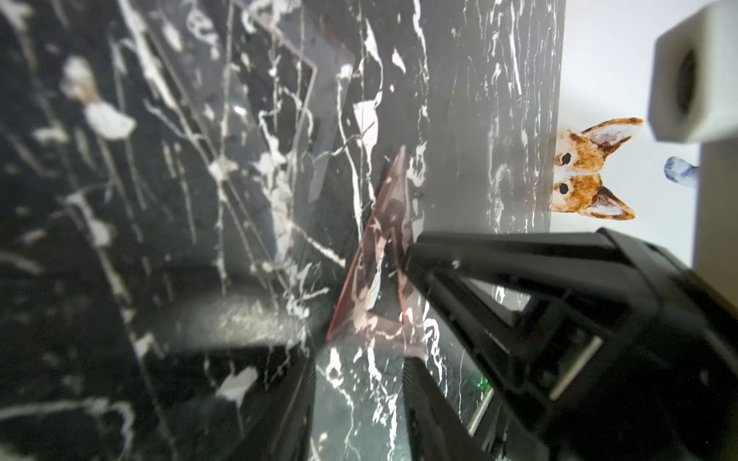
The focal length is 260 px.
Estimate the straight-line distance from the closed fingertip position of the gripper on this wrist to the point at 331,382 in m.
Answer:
0.020

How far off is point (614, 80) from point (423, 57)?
1.431ft

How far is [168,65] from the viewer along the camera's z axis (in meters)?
0.060

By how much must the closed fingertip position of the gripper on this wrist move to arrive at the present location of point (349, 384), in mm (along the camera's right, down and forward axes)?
(-5, 17, 21)

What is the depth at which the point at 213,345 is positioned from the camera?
0.073 metres

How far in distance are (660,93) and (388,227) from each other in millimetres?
115

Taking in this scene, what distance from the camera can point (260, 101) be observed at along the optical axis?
76 mm

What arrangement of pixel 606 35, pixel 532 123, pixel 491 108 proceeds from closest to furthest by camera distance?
pixel 491 108, pixel 532 123, pixel 606 35

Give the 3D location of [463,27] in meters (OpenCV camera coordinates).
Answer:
(0.063, -0.114, 0.157)

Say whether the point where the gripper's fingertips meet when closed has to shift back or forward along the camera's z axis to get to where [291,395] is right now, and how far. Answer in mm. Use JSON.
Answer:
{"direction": "back", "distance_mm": 24}

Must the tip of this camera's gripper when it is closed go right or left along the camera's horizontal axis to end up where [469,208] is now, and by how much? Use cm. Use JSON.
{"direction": "right", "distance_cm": 8.0}

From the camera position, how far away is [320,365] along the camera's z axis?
102 millimetres

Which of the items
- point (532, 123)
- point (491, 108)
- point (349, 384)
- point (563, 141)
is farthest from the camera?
point (563, 141)

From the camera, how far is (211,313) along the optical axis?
2.85 inches

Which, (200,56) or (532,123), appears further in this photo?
(532,123)

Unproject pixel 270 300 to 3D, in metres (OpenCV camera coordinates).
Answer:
(-0.029, 0.023, 0.085)

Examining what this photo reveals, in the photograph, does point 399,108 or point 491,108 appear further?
point 491,108

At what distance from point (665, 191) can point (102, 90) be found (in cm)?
59.3

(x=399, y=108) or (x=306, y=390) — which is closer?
(x=306, y=390)

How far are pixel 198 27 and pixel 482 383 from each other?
0.314 metres

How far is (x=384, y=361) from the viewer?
13.3cm

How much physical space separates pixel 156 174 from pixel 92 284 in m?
0.026

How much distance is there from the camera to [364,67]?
0.103 metres

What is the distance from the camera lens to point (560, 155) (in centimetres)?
44.4

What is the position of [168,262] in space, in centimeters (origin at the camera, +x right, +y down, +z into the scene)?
(-4.8, 0.9, 6.4)

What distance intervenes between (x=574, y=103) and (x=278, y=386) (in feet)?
1.790

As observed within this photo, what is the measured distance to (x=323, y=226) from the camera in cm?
9.7
